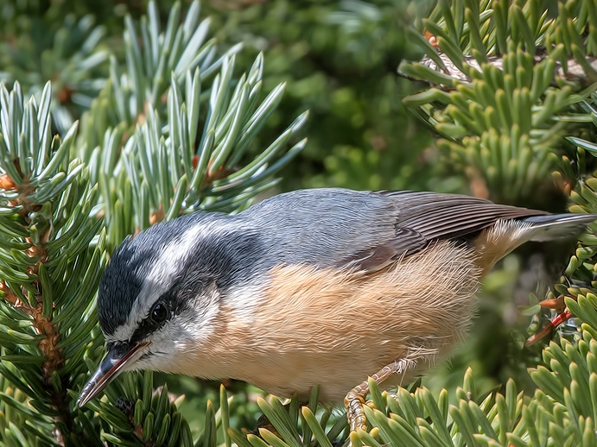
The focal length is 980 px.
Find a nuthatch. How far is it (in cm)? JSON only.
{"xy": [310, 287], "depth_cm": 20.8}
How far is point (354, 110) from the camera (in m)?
0.236
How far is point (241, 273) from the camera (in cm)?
22.0
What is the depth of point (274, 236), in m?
0.221
